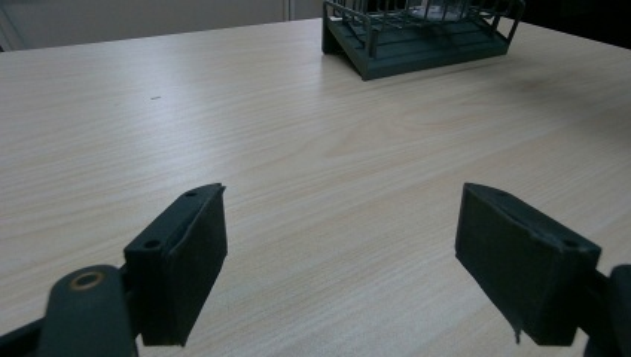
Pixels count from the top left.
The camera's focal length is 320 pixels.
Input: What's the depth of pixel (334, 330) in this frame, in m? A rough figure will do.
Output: roughly 0.14 m
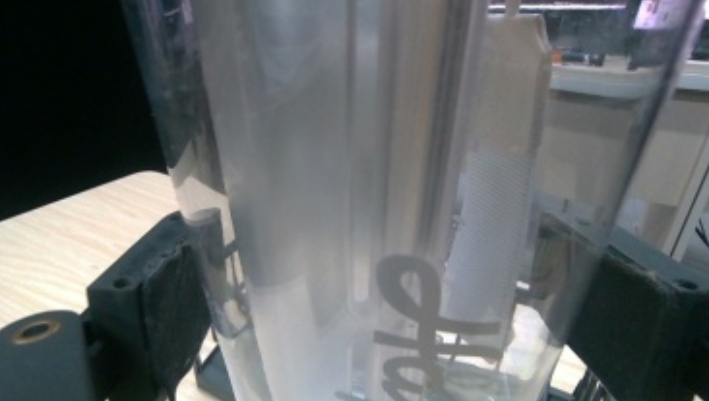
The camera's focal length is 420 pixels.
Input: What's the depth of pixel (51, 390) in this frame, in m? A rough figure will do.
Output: roughly 0.05 m
